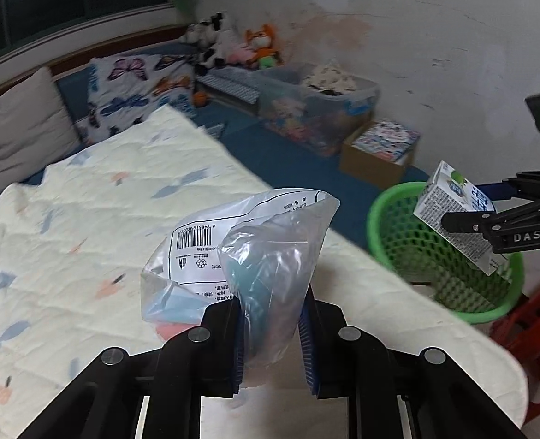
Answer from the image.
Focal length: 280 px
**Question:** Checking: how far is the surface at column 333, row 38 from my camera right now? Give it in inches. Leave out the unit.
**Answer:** 38.6

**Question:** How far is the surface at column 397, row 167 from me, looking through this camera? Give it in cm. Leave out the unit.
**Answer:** 79.3

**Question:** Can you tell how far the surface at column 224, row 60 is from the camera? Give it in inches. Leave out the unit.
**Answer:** 52.1

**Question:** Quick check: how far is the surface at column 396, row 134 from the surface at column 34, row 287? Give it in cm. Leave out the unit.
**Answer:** 107.4

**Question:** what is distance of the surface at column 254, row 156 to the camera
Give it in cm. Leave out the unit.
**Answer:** 99.5

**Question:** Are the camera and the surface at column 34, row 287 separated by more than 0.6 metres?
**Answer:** No

